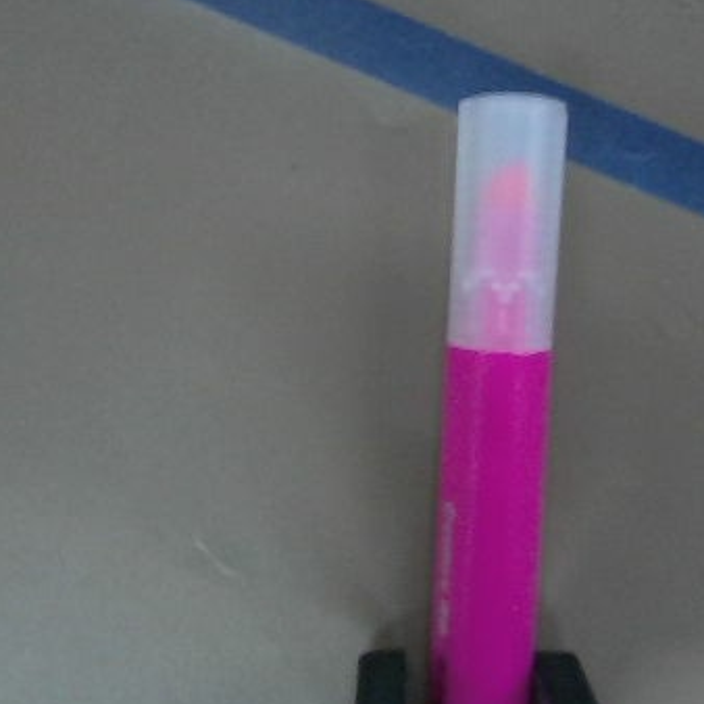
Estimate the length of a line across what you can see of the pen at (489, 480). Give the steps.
Real size ≈ 1.5 cm
Edges: (439, 478), (543, 483)
Size in pixels = √((543 − 439)² + (483 − 478)²) = 104 px
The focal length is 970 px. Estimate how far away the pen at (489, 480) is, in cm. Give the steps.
Depth = focal length × real size ÷ size in pixels = 970 × 1.5 ÷ 104 = 14.0 cm
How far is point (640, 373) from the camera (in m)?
0.150
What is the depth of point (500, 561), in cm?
14.1
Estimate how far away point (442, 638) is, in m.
0.145
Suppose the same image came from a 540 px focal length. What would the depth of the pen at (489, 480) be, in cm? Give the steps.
Depth = focal length × real size ÷ size in pixels = 540 × 1.5 ÷ 104 = 7.8 cm
